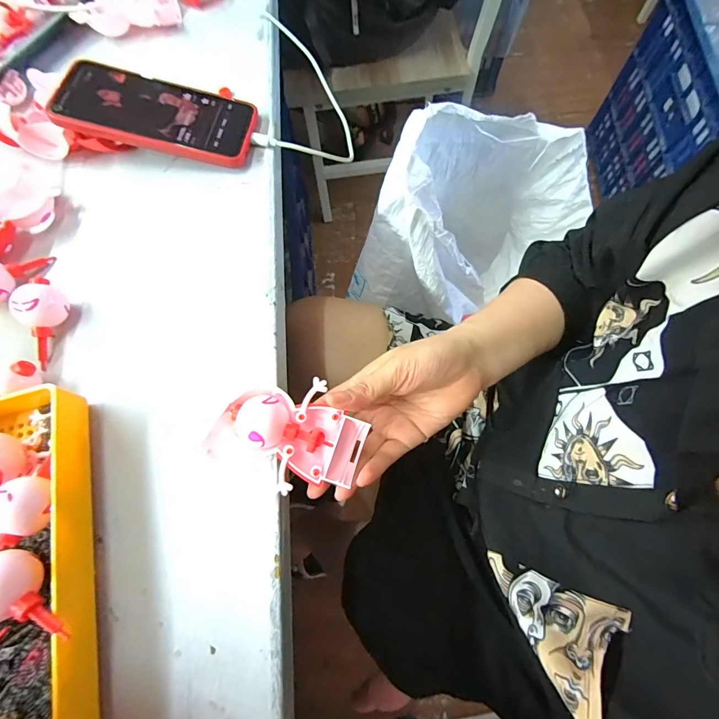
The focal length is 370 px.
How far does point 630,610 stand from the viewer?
8.19 inches

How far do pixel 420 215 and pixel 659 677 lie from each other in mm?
387

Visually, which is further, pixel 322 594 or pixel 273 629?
pixel 322 594

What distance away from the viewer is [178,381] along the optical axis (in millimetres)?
287

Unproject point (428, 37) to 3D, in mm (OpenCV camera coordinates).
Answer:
(148, -687, 787)

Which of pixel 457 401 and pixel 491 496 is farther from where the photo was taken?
pixel 491 496

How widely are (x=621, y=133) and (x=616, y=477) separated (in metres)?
1.281

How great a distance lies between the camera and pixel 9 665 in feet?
0.669

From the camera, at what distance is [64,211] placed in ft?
1.117

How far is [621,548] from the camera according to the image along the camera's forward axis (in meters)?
0.212

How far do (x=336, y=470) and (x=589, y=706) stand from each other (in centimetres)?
17.6

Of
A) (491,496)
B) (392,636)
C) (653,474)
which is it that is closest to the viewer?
(653,474)

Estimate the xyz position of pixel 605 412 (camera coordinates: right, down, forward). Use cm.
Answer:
(15.6, 3.4, 23.4)

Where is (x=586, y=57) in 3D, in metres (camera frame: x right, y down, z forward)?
(0.867, -1.156, 1.408)

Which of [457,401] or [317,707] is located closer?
[457,401]

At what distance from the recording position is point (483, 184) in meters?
0.549

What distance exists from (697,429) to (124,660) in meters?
0.335

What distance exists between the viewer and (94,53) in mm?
398

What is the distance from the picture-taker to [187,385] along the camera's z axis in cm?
28.5

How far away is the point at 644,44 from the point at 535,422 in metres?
1.236

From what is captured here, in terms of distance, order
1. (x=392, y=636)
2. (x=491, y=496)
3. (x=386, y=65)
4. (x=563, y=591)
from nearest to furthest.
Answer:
(x=563, y=591), (x=491, y=496), (x=392, y=636), (x=386, y=65)

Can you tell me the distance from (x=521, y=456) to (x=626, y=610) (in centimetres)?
12.7

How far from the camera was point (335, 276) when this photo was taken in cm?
115.4
